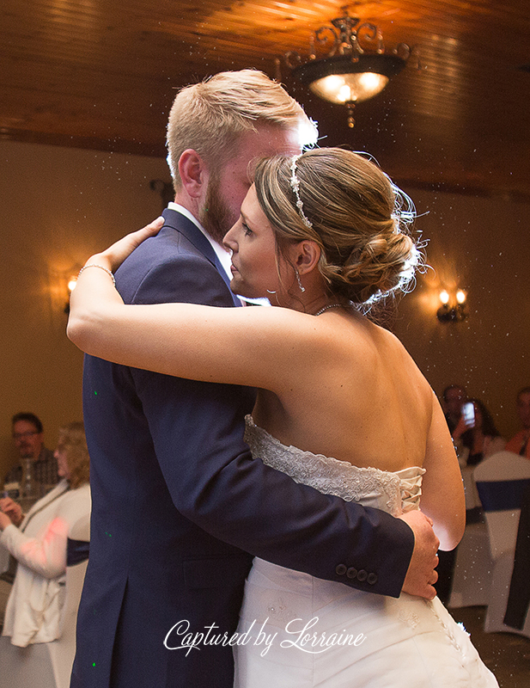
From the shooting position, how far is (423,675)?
1.16 meters

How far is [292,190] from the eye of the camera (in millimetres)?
1207

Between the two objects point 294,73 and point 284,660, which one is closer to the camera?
point 284,660

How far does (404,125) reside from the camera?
2973mm

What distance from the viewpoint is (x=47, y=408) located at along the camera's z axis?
249 centimetres

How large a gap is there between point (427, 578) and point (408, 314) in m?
1.90

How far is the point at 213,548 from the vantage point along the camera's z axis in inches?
50.1

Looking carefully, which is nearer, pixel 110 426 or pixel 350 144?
pixel 110 426

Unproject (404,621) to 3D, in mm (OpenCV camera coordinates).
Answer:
(228, 453, 1205)

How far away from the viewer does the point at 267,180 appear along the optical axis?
1.23 metres

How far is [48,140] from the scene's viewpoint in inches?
97.9

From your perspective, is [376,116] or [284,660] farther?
[376,116]

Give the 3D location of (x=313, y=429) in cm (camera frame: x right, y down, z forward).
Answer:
(8, 14, 117)

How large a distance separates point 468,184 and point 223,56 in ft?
3.79

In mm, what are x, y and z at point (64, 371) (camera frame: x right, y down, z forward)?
(-685, 96, 2521)

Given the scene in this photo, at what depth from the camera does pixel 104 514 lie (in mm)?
1321

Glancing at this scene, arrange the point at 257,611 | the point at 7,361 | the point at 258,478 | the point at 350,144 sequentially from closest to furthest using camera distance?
1. the point at 258,478
2. the point at 257,611
3. the point at 7,361
4. the point at 350,144

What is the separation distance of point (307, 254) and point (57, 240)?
1494 mm

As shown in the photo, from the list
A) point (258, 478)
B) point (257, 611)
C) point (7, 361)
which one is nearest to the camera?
point (258, 478)

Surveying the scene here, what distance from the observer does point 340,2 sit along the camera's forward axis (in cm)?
268

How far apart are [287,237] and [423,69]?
2.02 meters

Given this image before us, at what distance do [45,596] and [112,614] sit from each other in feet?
4.48

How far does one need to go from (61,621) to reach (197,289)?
179 cm
